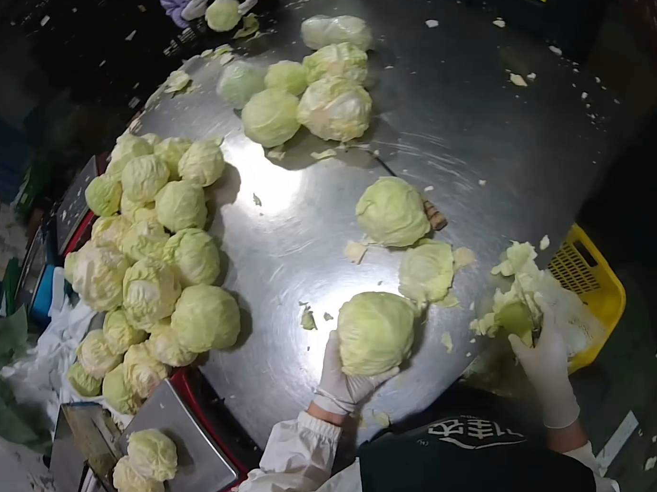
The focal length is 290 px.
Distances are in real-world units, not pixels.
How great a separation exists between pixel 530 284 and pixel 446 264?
0.16 m

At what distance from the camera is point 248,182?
2.128 ft

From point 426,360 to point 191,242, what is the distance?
476 millimetres

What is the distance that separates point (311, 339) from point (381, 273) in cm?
17.2

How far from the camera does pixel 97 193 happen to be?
23.28 inches

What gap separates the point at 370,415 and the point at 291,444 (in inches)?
6.81

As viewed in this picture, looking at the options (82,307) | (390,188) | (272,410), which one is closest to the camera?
(390,188)

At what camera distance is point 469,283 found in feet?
1.49

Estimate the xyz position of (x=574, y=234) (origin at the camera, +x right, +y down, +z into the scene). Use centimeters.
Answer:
(76.5, -4.5, 67.3)

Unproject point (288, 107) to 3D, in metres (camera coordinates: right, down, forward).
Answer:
(-0.087, -0.294, 0.569)

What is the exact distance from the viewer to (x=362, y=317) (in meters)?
0.34

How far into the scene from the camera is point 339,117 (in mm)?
523

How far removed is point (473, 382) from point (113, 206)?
1201 mm

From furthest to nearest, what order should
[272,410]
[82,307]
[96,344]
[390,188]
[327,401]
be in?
[82,307]
[96,344]
[272,410]
[390,188]
[327,401]

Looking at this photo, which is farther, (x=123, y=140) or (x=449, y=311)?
(x=123, y=140)

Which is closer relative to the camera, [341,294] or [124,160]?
[341,294]

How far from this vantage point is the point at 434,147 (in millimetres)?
559

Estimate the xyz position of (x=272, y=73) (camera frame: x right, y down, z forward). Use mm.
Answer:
(-147, -440, 643)

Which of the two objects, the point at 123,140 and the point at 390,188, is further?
the point at 123,140

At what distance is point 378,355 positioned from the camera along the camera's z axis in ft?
1.07

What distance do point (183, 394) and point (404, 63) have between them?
95.1 centimetres

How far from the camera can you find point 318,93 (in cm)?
51.1

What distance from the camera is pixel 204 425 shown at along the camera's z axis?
16.91 inches
